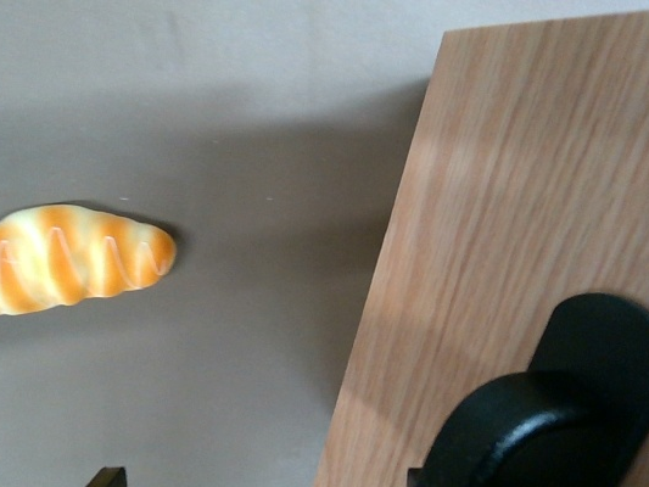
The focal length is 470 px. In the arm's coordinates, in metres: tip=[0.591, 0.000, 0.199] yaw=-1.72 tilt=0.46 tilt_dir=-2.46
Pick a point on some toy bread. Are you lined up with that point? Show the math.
Toy bread: at (49, 259)
Spot straight below the gripper: (179, 251)
Gap right in the picture ≈ -0.076 m
Gap up in the picture ≈ 0.020 m
Picture right, in the arm's axes = (cos(yaw), sin(yaw)) = (cos(-1.72), sin(-1.72)) = (-0.149, -0.989)
Picture up, in the arm's axes = (-sin(yaw), cos(yaw)) = (0.989, -0.149)
Move = gap right × picture right + gap up × picture up = -0.076 × (-0.149, -0.989) + 0.020 × (0.989, -0.149) = (0.031, 0.072) m
Goal = tip + move = (0.591, 0.000) + (0.031, 0.072) = (0.622, 0.072) m
Length of the move = √(0.031² + 0.072²) = 0.078 m
Lined up (within 0.02 m)? 0.078 ≥ 0.02, so no
